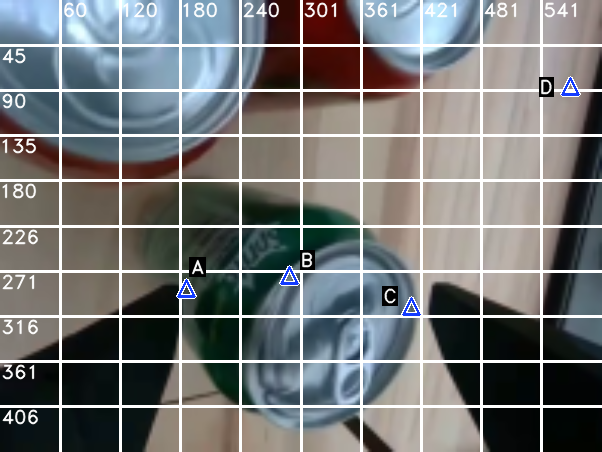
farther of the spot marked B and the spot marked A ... spot marked A
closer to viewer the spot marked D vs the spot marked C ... spot marked C
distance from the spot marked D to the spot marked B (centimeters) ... 47.4
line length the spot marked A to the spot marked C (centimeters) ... 6.8
